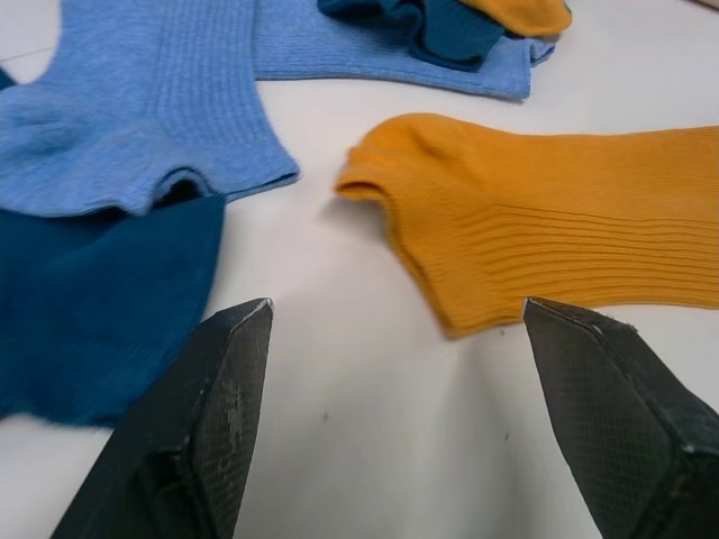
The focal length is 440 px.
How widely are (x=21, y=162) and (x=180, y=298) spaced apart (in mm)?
65

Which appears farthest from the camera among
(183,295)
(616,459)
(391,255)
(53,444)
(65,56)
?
(65,56)

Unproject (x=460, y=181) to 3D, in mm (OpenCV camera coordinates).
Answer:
(34, -29, 150)

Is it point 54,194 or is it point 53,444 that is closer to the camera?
point 53,444

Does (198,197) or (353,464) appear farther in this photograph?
(198,197)

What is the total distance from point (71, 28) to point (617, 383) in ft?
0.70

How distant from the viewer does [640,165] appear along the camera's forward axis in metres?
0.17

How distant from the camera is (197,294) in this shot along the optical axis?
0.11m

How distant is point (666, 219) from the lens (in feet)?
0.51

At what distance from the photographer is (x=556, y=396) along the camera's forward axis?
0.09 metres

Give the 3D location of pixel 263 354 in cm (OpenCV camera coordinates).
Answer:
(-2.2, 1.9, 10.0)

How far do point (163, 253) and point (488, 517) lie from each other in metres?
0.10

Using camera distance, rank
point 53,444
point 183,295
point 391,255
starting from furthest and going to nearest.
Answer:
point 391,255 → point 183,295 → point 53,444

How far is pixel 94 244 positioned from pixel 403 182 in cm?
8.6

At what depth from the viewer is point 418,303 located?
0.12 metres

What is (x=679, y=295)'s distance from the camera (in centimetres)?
13.9

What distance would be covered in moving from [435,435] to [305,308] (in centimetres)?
4.6

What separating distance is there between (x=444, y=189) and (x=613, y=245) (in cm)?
6.1

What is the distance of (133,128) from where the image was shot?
0.14m

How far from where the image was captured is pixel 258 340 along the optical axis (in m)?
0.10

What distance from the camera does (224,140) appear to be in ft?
0.49

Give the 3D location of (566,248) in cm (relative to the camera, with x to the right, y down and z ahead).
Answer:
(6.8, -0.6, 14.5)

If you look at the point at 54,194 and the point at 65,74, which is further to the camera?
the point at 65,74
